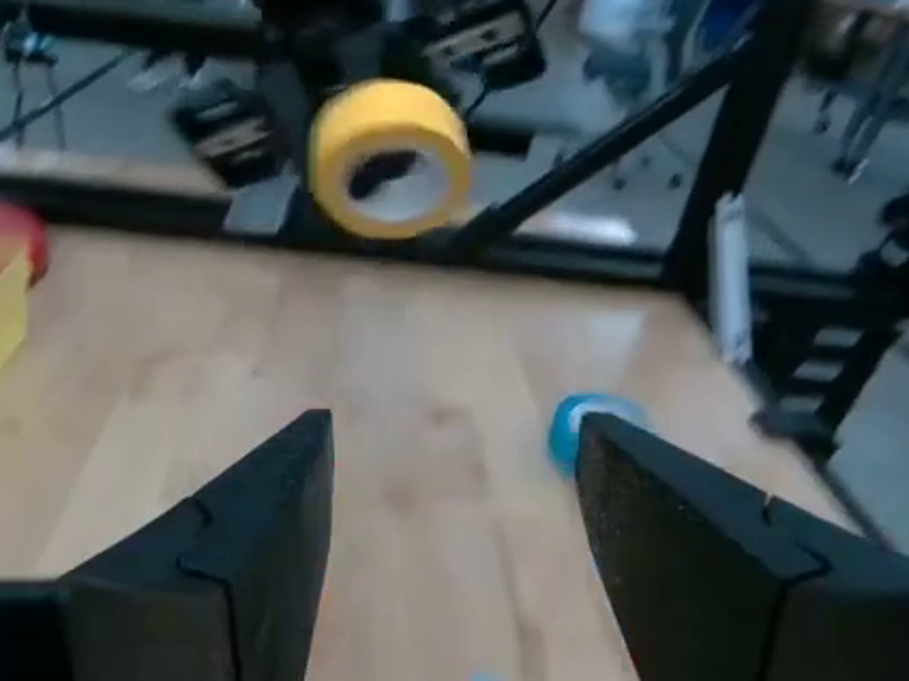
What's the planar correction from the current tool axis to the yellow tape roll @ (x=389, y=114), in centimeters?
=> Left 1.0 cm, up 3.7 cm.
What distance along the pointing axis separates the jaws from the yellow tape roll @ (x=389, y=114), in centimeters?
=> 16.3 cm.
